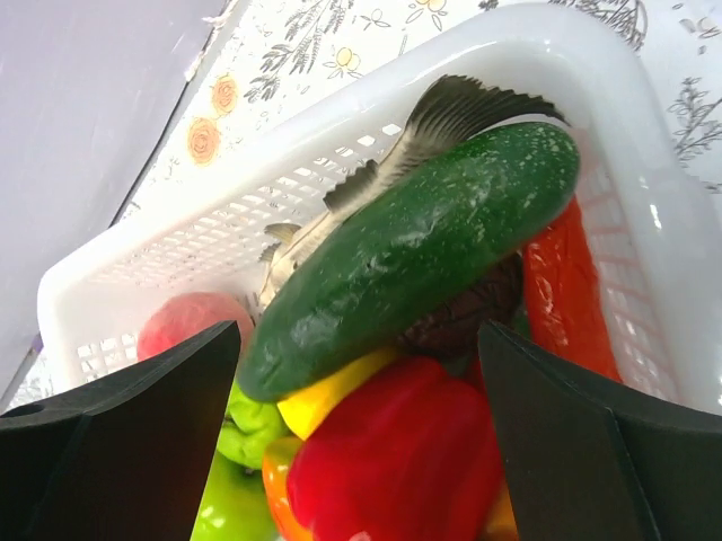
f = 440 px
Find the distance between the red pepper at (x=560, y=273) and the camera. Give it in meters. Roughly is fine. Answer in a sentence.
Measured from the camera, the red pepper at (x=560, y=273) is 0.17 meters away.

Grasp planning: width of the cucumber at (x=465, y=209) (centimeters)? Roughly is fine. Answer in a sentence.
Measured across, the cucumber at (x=465, y=209) comes to 4 centimeters.

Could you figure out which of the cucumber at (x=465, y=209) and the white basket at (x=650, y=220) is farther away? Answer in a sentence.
Ranking the cucumber at (x=465, y=209) and the white basket at (x=650, y=220) by depth, the farther comes out as the cucumber.

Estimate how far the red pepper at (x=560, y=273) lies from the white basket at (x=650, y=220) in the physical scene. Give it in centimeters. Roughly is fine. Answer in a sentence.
The 3D distance between the white basket at (x=650, y=220) and the red pepper at (x=560, y=273) comes to 6 centimeters.

